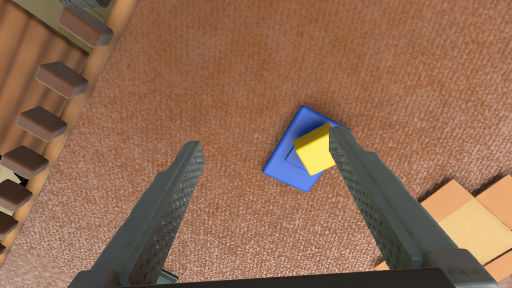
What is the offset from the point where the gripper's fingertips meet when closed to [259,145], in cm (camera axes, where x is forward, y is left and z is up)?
(24.8, 0.0, -0.1)

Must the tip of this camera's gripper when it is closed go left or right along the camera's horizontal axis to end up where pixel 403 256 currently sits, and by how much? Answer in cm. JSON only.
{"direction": "right", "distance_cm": 3.7}

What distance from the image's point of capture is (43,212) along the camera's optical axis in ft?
1.585

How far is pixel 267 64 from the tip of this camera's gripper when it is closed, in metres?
0.224

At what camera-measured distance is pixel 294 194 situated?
1.493 ft

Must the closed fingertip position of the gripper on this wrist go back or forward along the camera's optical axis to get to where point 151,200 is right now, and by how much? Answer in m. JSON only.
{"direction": "back", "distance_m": 0.058}

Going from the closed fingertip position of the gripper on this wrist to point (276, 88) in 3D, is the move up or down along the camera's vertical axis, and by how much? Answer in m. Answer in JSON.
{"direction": "up", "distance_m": 0.081}

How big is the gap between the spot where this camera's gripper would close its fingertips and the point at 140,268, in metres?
0.102

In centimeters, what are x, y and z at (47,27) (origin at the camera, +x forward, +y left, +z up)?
(65.3, 52.3, 29.2)

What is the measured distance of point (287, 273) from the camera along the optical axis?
540 mm

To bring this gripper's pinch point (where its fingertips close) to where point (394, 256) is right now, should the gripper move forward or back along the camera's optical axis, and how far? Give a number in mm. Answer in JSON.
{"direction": "back", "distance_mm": 87}

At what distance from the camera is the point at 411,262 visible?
0.072m

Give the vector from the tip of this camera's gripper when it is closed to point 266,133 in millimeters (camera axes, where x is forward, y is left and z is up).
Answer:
(239, -11, 17)

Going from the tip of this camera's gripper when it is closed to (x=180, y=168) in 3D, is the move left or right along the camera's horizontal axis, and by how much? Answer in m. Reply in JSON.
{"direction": "left", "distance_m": 0.045}

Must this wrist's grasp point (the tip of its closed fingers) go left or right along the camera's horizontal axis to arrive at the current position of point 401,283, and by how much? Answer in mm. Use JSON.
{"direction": "right", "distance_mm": 25}

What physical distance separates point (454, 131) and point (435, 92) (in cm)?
7.6

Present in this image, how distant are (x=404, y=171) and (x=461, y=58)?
0.599ft

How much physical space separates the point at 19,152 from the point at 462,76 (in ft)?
2.243

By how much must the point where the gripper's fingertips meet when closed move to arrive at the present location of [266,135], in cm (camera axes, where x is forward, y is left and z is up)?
(24.0, -1.1, 1.4)

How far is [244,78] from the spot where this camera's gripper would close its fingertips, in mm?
225
